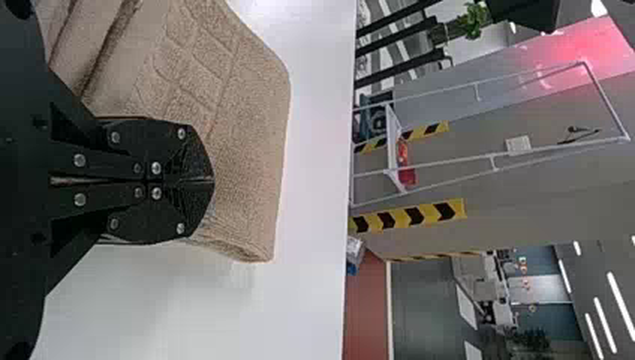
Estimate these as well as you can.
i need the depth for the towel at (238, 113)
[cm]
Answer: Maybe 23.1 centimetres.
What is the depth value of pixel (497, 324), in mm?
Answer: The camera is 10882 millimetres from pixel (497, 324).
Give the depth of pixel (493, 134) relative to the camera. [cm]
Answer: Its depth is about 207.2 centimetres.
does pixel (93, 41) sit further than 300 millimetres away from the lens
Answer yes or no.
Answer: No
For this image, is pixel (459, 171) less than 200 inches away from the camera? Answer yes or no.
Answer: Yes
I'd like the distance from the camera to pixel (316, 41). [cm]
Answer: Estimated at 49.3 centimetres.
